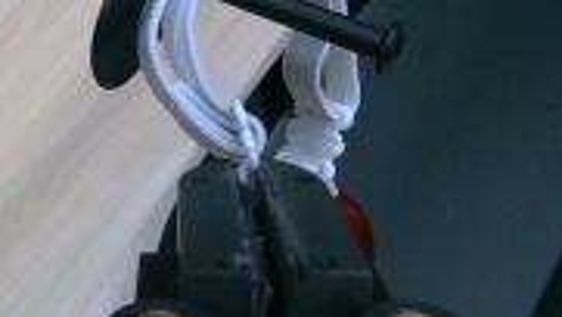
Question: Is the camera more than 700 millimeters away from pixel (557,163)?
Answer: No

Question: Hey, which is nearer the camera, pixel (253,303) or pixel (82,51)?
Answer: Pixel (253,303)

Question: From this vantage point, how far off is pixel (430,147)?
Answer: 315 millimeters

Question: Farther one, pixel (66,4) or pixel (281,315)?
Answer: Pixel (66,4)

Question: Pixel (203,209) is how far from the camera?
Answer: 95 millimeters

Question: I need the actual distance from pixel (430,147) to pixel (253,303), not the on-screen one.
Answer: 245 millimeters

